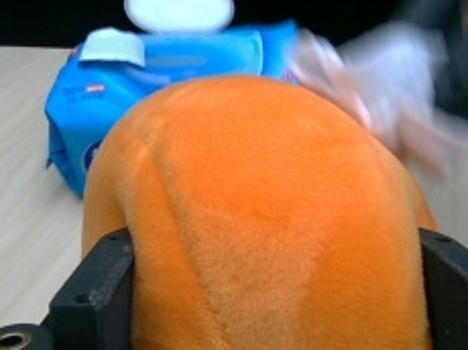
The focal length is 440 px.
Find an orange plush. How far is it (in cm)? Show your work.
Position in the image: (267, 204)
Edges: (135, 272), (420, 272)
Span in pixels = 420 − 135 = 285 px
Real span ≈ 5.2 cm
Distance from the camera = focal length × real span ÷ span in pixels = 440 × 5.2 ÷ 285 = 8.0 cm
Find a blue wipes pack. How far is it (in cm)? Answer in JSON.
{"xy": [121, 66], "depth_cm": 29.3}
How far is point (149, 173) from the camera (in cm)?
8.6
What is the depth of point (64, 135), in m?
0.276
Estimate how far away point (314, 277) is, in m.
0.074
